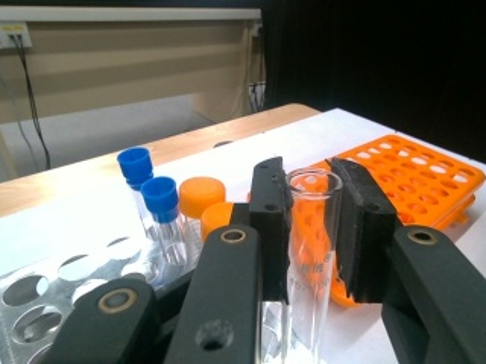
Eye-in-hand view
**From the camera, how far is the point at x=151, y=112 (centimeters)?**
About 231.0 cm

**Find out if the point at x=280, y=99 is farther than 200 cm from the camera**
No

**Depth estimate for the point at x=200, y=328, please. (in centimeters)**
About 5.2 cm

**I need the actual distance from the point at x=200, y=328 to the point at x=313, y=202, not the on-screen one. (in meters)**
About 0.047 m

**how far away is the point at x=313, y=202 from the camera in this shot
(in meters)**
About 0.087 m

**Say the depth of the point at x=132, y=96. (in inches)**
About 62.1 in

